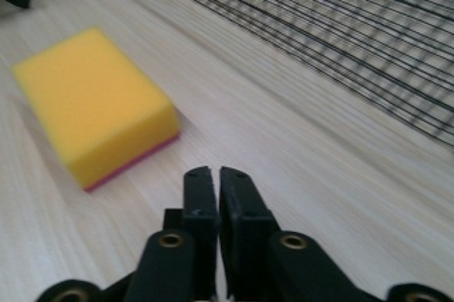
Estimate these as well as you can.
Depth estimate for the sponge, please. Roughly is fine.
7 inches.
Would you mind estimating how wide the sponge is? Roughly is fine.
3 inches.
